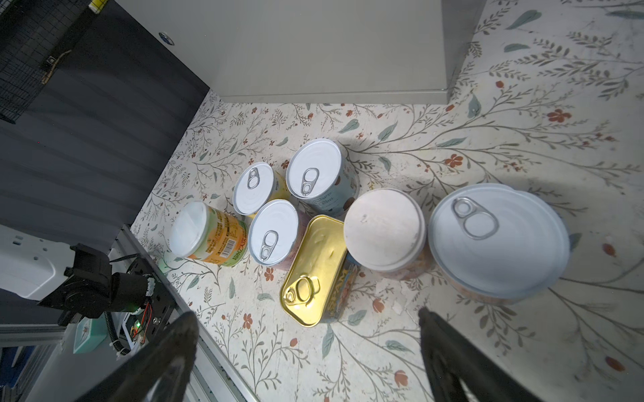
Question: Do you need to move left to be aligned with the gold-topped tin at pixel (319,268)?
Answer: no

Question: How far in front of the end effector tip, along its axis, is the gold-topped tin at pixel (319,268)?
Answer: 11.2 cm ahead.

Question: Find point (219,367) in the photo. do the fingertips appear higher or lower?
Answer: In the photo, the fingertips appear higher than point (219,367).

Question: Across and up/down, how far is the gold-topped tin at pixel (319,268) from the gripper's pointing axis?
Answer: It's 1.1 cm right and 7.7 cm down.

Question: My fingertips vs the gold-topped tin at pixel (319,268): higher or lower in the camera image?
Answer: In the camera image, the fingertips appear lower than the gold-topped tin at pixel (319,268).

